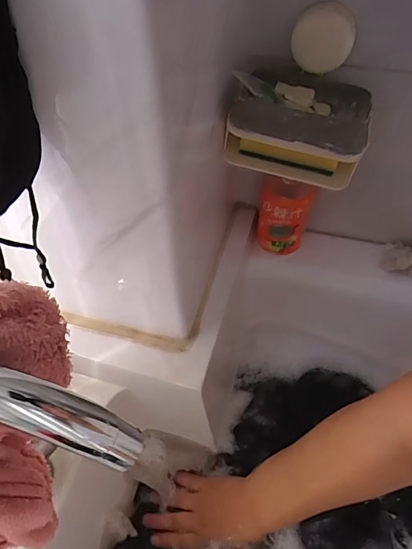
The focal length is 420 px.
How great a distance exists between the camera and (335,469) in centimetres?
39.2

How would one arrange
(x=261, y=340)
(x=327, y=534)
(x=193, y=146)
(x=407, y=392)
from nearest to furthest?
(x=407, y=392) < (x=193, y=146) < (x=327, y=534) < (x=261, y=340)

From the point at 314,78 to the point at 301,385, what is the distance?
14.62 inches

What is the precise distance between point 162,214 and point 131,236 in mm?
43

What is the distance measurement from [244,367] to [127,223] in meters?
0.330

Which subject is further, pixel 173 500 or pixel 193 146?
pixel 173 500

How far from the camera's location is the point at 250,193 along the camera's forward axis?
0.575 meters

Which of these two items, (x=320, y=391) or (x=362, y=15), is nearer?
(x=362, y=15)

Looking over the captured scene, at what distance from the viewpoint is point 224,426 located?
55.2 centimetres

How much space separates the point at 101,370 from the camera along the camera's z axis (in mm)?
476

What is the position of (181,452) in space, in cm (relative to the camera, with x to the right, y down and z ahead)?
(-3.2, 23.2, 53.9)

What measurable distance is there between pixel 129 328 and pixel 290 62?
0.325 meters

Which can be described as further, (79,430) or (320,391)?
(320,391)

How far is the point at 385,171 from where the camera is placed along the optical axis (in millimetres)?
494

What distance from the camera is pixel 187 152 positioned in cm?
43.3

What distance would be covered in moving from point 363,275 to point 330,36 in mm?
282

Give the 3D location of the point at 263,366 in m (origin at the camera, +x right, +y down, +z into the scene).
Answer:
(0.080, 0.130, 0.589)

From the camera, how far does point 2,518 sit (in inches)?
7.65

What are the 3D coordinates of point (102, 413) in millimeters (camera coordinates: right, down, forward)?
(-47, 64, 189)

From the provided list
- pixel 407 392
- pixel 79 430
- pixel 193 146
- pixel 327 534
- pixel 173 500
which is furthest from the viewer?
pixel 173 500

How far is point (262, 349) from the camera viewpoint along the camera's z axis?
0.602m

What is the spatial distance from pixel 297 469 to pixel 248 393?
0.159 m

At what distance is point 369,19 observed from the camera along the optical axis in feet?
1.216
